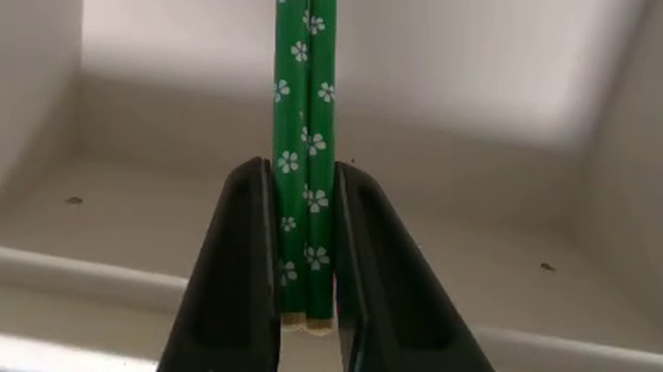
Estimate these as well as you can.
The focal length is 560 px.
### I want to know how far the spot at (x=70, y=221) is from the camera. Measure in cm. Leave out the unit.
25.0

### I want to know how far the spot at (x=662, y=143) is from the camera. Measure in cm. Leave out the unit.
29.8

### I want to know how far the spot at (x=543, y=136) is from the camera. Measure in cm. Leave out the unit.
36.6

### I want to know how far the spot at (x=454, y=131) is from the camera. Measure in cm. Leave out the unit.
36.2

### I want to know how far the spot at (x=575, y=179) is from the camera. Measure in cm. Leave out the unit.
36.3

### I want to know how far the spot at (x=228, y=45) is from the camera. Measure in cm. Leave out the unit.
33.2

